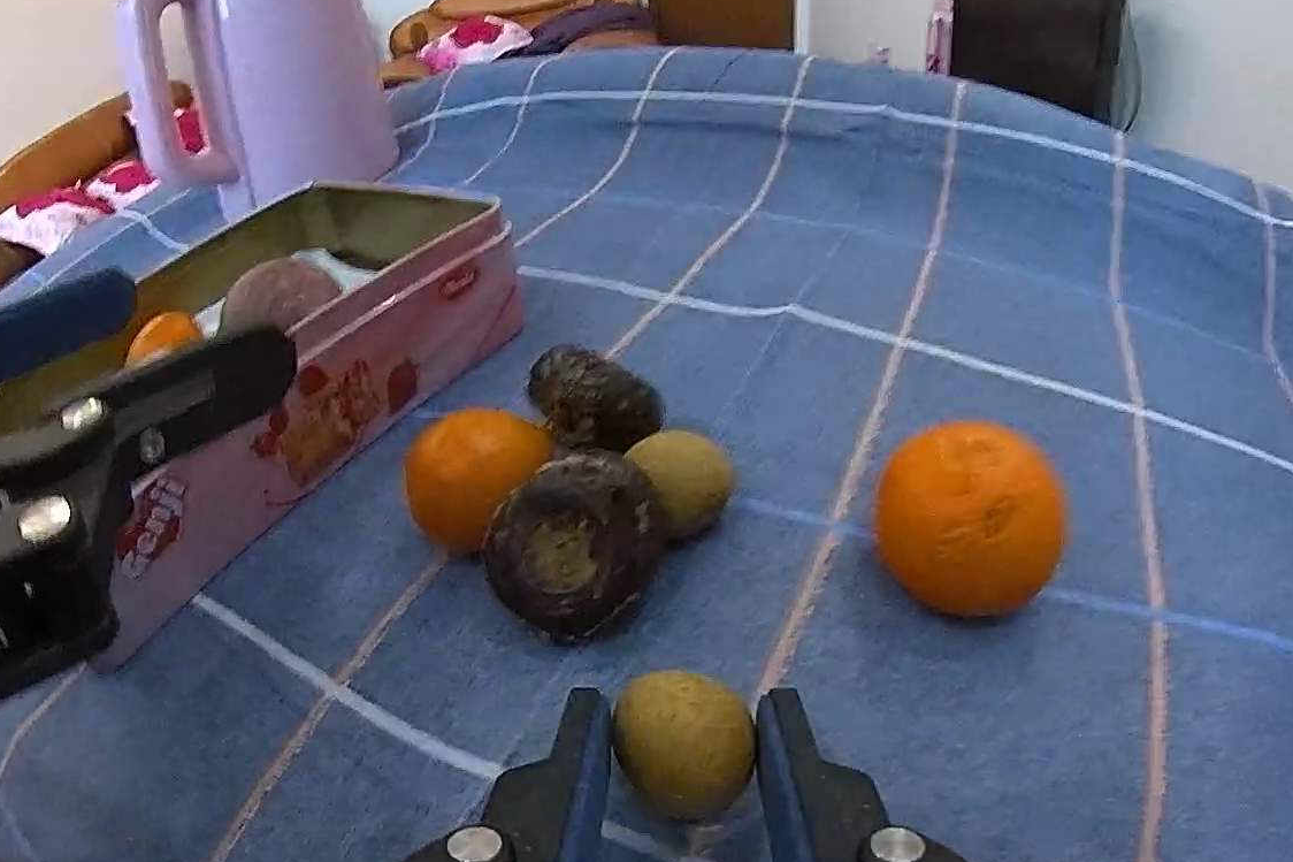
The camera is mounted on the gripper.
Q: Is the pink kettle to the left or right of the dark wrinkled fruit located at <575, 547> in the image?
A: left
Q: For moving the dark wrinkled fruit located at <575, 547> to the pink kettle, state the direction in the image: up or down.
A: up
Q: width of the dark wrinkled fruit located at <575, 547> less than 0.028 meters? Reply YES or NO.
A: NO
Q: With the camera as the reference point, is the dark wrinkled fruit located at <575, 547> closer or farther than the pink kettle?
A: closer
